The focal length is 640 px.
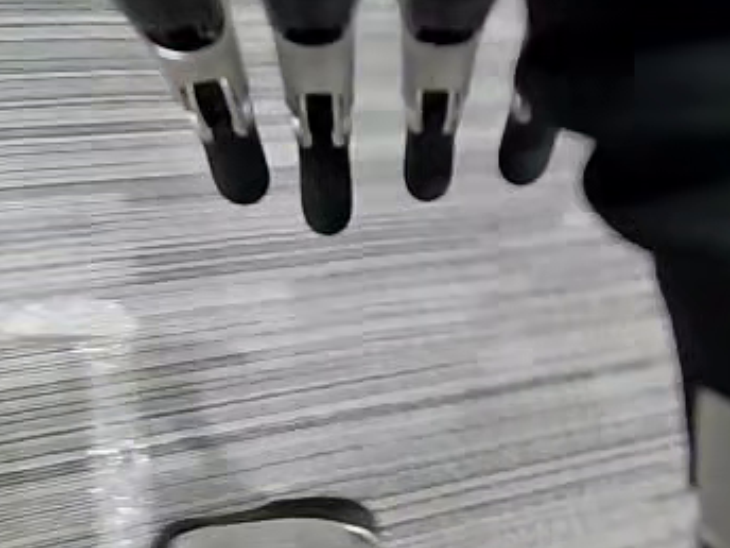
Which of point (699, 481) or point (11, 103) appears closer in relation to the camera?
point (699, 481)

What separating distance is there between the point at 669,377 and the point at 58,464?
57.5 centimetres

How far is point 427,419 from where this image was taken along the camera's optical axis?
573mm

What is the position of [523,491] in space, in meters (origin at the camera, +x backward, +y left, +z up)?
(-0.576, -0.148, -0.202)

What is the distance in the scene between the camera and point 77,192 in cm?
55.6

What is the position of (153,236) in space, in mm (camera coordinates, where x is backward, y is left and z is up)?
(-561, 179, 31)

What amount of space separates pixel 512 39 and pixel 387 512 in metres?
0.506

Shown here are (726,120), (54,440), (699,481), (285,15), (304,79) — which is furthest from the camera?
(54,440)

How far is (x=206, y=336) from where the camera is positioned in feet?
1.797

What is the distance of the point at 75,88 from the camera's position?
580mm

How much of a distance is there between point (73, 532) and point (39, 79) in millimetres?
376

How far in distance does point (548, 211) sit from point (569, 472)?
26.3 cm

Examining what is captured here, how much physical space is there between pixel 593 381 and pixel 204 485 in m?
0.380

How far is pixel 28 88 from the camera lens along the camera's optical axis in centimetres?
57.0

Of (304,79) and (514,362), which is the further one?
(514,362)

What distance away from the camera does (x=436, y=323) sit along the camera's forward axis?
0.600 metres

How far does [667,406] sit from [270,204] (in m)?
0.442

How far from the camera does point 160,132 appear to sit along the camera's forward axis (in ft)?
1.927

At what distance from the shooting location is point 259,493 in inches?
20.54

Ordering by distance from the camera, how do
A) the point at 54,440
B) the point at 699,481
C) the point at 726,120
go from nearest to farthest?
the point at 726,120, the point at 699,481, the point at 54,440

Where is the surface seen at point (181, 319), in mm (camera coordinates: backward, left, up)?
(-547, 154, -40)

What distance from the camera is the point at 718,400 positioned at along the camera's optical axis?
6.0 cm

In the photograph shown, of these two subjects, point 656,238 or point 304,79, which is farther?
point 304,79
